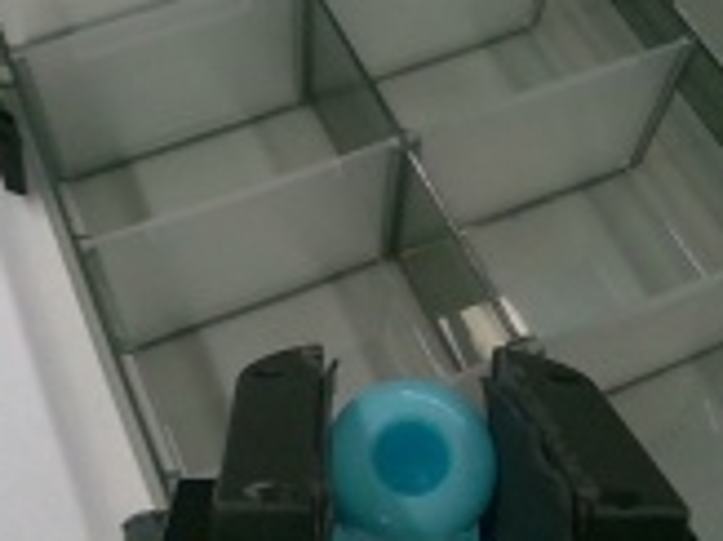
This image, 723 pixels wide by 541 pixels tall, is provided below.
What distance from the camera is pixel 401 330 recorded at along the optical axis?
0.688 ft

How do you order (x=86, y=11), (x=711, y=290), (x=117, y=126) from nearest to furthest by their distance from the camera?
(x=711, y=290)
(x=117, y=126)
(x=86, y=11)

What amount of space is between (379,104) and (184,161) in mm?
62

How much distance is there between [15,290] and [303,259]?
0.066 meters

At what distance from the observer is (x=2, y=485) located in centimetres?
18.9

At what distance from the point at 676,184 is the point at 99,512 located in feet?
0.491

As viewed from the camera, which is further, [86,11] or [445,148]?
[86,11]

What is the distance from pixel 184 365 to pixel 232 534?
0.141m

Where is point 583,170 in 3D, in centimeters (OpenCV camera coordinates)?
(5.0, -2.2, 22.5)

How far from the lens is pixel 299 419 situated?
0.262ft

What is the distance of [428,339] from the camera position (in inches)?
8.21

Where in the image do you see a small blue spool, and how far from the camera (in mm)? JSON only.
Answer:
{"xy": [396, 498], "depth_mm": 83}

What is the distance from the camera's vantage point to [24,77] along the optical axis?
19.1 centimetres

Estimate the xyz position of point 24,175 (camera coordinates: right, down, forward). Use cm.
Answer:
(-7.6, -2.1, 21.5)

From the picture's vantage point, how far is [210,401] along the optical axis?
200mm

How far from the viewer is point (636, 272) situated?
8.68 inches

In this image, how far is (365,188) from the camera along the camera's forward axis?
0.626 ft

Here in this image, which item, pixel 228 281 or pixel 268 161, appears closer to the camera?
pixel 228 281
